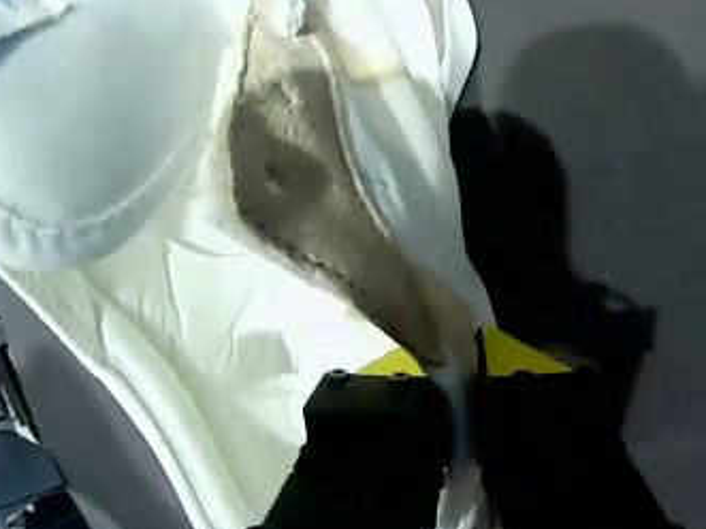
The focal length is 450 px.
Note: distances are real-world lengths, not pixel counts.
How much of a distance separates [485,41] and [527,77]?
21mm

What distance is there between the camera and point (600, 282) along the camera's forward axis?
14.5 cm

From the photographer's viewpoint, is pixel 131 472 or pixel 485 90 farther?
pixel 131 472

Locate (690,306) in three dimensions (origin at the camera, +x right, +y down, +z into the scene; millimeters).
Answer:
(121, 22, 134)

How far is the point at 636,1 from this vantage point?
119 millimetres

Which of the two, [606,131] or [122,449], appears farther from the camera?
[122,449]

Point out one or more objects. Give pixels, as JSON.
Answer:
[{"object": "tongue", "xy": [3, 77]}]

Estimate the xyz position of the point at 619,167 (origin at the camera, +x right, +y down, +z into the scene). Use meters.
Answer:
(0.092, -0.031, 0.134)

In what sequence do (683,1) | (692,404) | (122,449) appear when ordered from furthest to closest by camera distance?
(122,449)
(692,404)
(683,1)

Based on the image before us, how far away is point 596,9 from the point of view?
12.5cm

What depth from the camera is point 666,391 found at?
14.3 centimetres

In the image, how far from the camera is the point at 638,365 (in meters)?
0.14

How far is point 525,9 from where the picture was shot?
134 millimetres

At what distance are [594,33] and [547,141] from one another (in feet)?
0.15

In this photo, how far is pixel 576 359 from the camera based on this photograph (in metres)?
0.15

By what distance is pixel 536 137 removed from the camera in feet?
0.47

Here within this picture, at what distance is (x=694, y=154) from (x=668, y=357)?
0.08 m

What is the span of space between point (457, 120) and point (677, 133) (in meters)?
0.08
